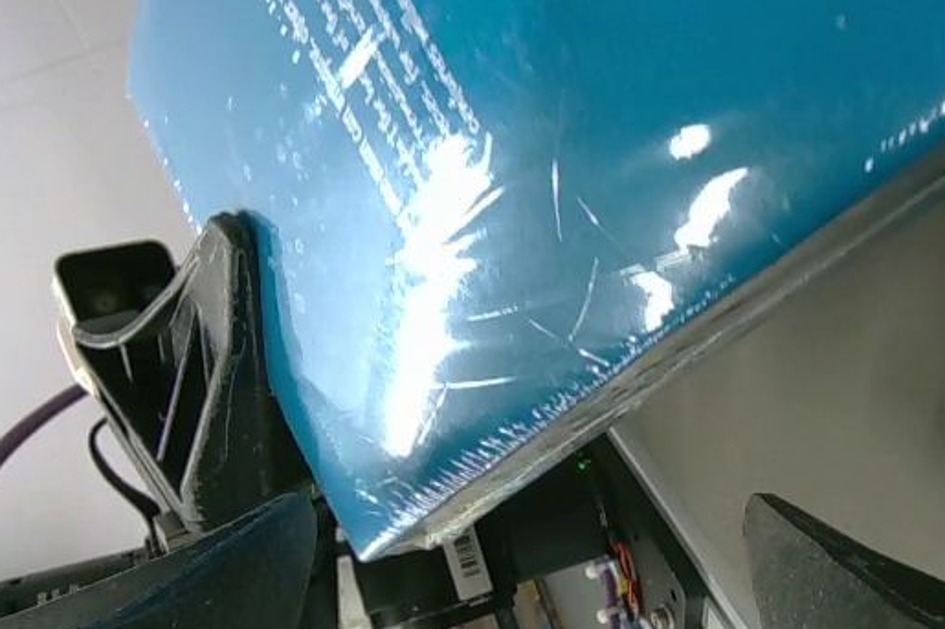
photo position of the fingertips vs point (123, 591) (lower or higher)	Higher.
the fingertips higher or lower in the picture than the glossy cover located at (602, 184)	Lower.
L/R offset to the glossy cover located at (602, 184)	Right 0.011 m.
